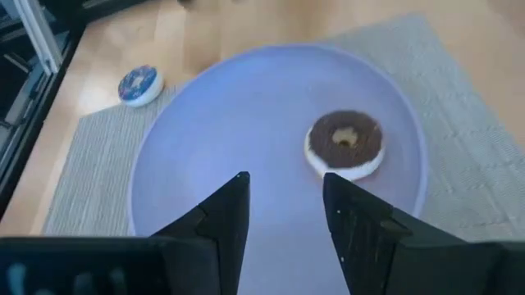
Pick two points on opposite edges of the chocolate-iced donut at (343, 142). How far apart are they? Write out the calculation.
Real span ≈ 5.0 cm
Edge pixels: (304, 145), (383, 145)
Span in the image = 383 - 304 = 79 px
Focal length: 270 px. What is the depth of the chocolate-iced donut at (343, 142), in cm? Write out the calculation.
Distance = focal length × real span / span in the image = 270 × 5.0 / 79 = 17.1 cm
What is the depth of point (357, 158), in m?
0.166
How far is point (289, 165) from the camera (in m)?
0.197
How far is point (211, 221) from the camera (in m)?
0.068
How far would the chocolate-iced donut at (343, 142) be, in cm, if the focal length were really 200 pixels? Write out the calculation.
Distance = focal length × real span / span in the image = 200 × 5.0 / 79 = 12.7 cm
